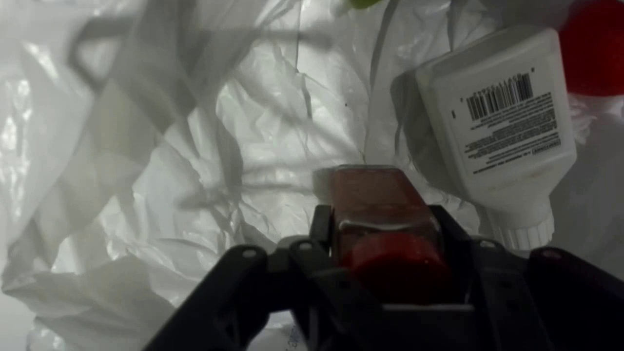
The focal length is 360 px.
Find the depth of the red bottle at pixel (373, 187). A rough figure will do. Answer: From the viewpoint of this photo, the red bottle at pixel (373, 187) is 17 cm away.
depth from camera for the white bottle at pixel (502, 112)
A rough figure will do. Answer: In camera coordinates, the white bottle at pixel (502, 112) has a depth of 16 cm.
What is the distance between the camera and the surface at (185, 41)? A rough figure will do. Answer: The distance from the camera to the surface at (185, 41) is 18 cm.
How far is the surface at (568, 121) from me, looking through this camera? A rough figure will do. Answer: The camera is separated from the surface at (568, 121) by 16 cm.
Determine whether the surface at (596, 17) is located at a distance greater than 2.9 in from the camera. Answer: Yes
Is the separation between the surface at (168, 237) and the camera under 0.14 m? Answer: No
